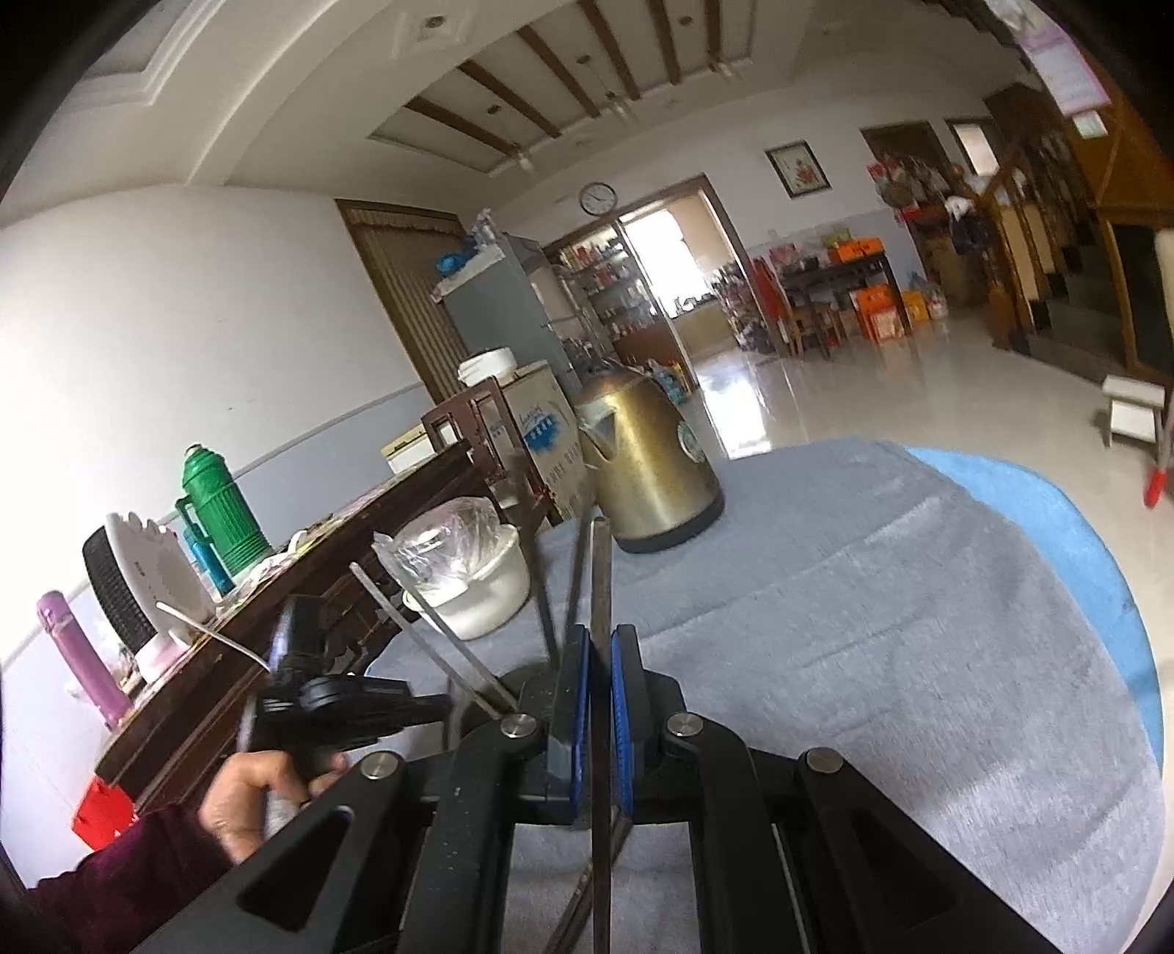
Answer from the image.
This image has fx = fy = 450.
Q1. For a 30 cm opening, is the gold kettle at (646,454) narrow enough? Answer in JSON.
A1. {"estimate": true}

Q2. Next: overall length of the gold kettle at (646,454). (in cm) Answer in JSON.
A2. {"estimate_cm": 23.9}

